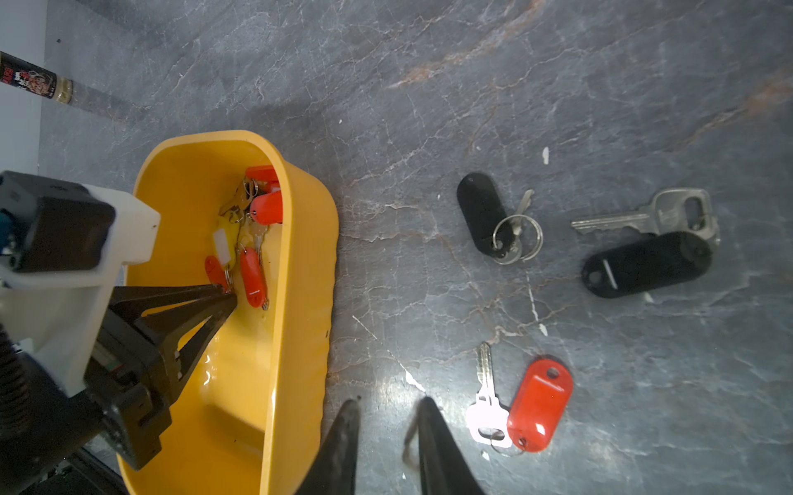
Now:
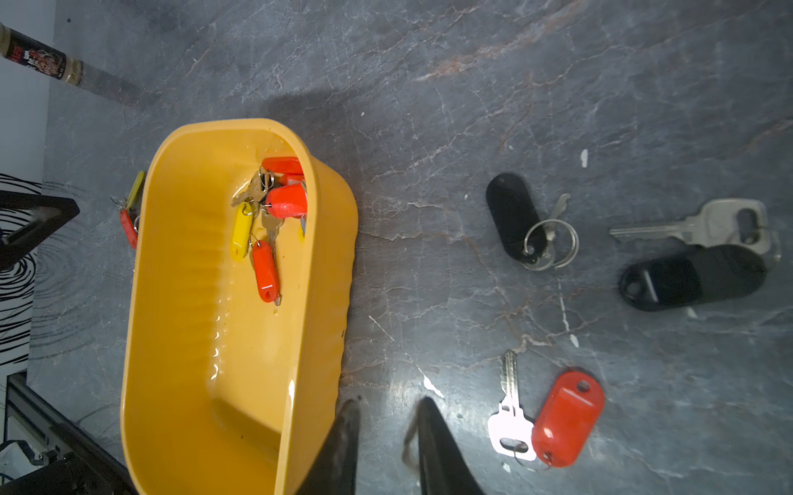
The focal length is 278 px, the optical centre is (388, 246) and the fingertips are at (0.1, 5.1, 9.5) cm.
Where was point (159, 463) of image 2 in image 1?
[152, 468]
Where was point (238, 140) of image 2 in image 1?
[220, 151]
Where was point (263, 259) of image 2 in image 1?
[249, 265]
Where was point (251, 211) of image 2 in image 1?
[237, 219]
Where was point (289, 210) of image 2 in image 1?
[272, 217]
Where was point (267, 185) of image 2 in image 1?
[252, 193]
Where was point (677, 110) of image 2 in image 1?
[627, 107]
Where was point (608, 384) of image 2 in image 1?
[576, 370]
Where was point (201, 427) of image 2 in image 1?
[194, 432]
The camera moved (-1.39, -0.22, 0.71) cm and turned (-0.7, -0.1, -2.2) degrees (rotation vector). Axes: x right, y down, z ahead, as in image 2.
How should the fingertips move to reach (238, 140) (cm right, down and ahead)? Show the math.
Match in image 1: (220, 151)
Lens distortion: small
Corrected for the turn = (220, 151) rotated by (0.7, 0.1, 2.2) degrees = (224, 141)
Parallax in x = 224 - 238 = -14 px
Pixels from centre = 224 - 388 = -164 px
Depth = (focal length × move right - pixels from centre × move ahead) / parallax = (278 × (-1.39) - (-164) × 0.71) / (-14) = (-386.42 - (-116.44)) / (-14) = -269.98 / (-14) = 19.3 cm
Right of the camera ≈ -10.4 cm
Down from the camera ≈ -6.8 cm
Offset = (right, down, depth) - fingertips = (-10.4, -6.8, 19.3) - (0.1, 5.1, 9.5) = (-10.5, -11.9, 9.8) cm
Would the fingertips close on that exact spot? no
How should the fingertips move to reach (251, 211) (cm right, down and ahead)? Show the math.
Match in image 1: (237, 219)
Lens distortion: small
Corrected for the turn = (237, 219) rotated by (0.7, 0.1, 2.2) degrees = (239, 210)
Parallax in x = 239 - 251 = -12 px
Pixels from centre = 239 - 388 = -149 px
Depth = (focal length × move right - pixels from centre × move ahead) / parallax = (278 × (-1.39) - (-149) × 0.71) / (-12) = (-386.42 - (-105.79)) / (-12) = -280.63 / (-12) = 23.4 cm
Right of the camera ≈ -11.5 cm
Down from the camera ≈ -2.7 cm
Offset = (right, down, depth) - fingertips = (-11.5, -2.7, 23.4) - (0.1, 5.1, 9.5) = (-11.6, -7.8, 13.9) cm
Would the fingertips close on that exact spot? no
